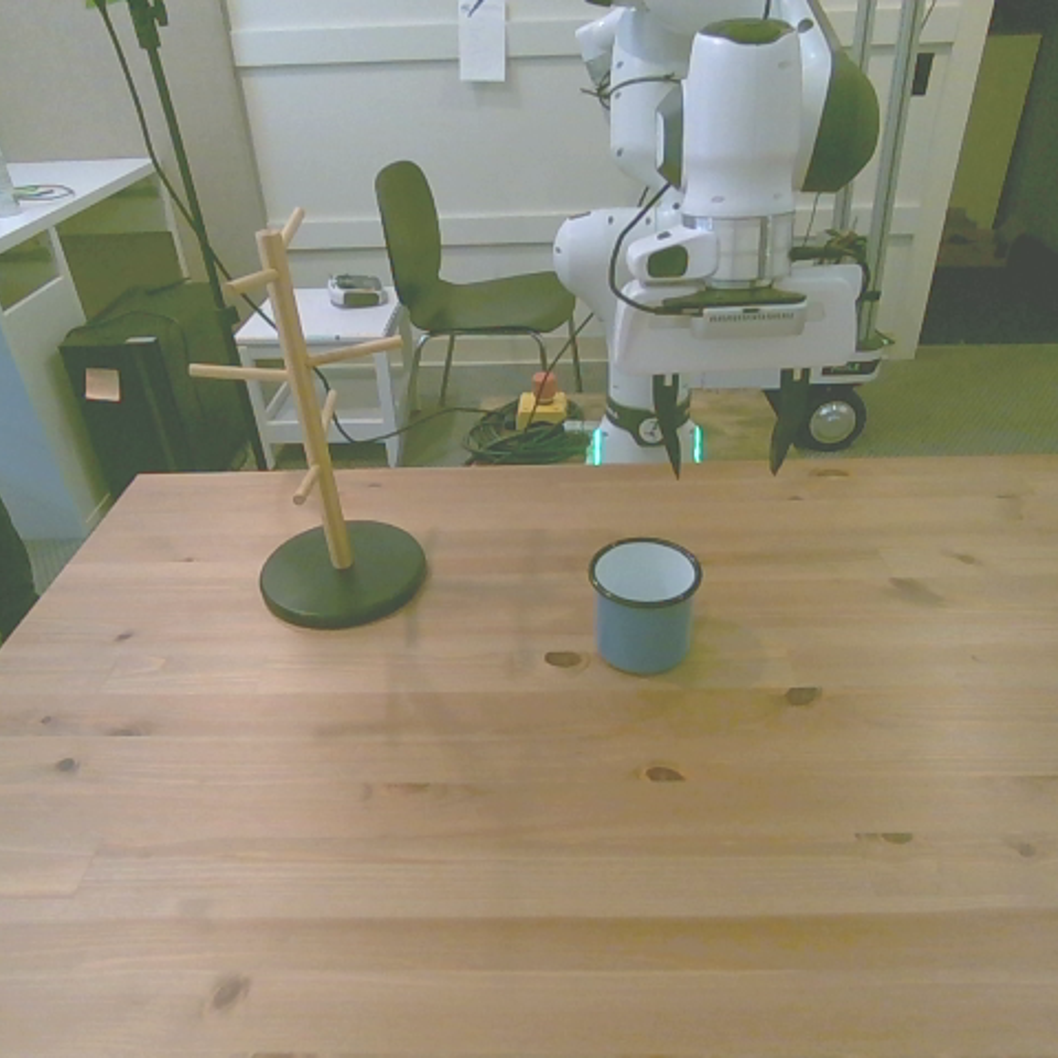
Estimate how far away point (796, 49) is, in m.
0.596
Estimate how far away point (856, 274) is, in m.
0.683
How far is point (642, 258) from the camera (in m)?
0.662
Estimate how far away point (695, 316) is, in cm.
69.2
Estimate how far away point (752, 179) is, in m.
0.619
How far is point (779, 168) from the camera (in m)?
0.619
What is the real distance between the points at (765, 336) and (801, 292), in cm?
4.2
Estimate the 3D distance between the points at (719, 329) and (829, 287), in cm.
9.0
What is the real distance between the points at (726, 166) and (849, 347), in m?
0.183
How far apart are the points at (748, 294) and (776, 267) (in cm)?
2.9
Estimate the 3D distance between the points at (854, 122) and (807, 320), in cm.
15.7
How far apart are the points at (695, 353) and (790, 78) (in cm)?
20.7
